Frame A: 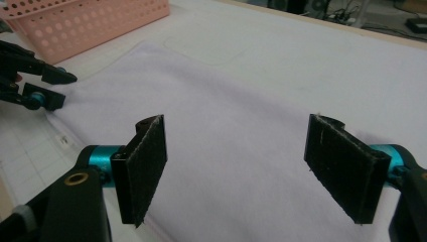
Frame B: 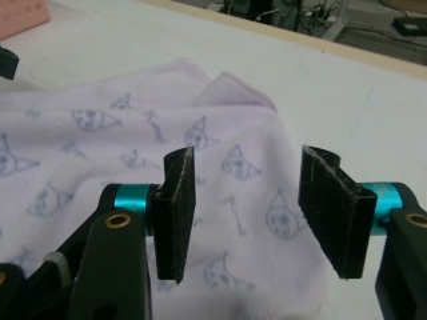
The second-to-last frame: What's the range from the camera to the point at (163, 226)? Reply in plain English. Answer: Seen from the camera, the point at (163, 226) lies at a depth of 176 millimeters.
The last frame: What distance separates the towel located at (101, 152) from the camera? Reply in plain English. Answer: As far as I can tell, the towel located at (101, 152) is 219 millimeters from the camera.
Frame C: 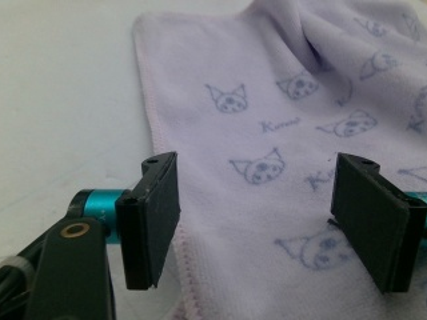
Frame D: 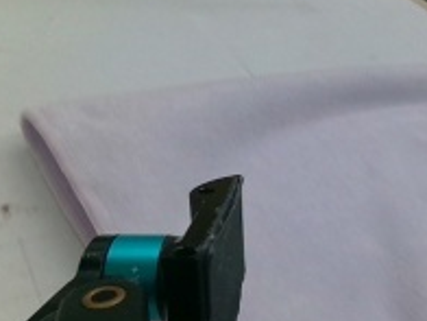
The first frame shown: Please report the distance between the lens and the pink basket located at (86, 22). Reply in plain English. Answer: The depth at the pink basket located at (86, 22) is 379 millimeters.
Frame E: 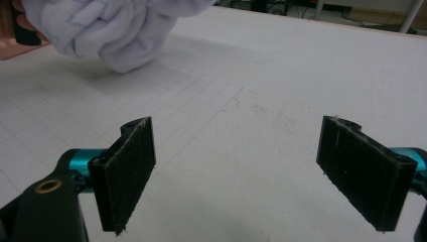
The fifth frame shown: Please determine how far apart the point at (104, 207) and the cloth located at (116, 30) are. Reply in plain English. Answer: The point at (104, 207) and the cloth located at (116, 30) sit about 215 millimeters from each other.
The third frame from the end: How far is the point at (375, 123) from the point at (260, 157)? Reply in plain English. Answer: Going straight from the point at (375, 123) to the point at (260, 157) covers 79 millimeters.
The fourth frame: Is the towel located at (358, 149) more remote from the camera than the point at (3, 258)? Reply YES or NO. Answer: YES
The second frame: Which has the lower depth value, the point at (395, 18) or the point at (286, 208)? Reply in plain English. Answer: Between the point at (395, 18) and the point at (286, 208), the one that comes first in depth is the point at (286, 208).
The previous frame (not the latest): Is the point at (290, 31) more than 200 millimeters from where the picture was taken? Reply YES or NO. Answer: YES
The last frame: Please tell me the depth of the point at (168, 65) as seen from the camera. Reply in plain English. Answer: As far as I can tell, the point at (168, 65) is 312 millimeters from the camera.
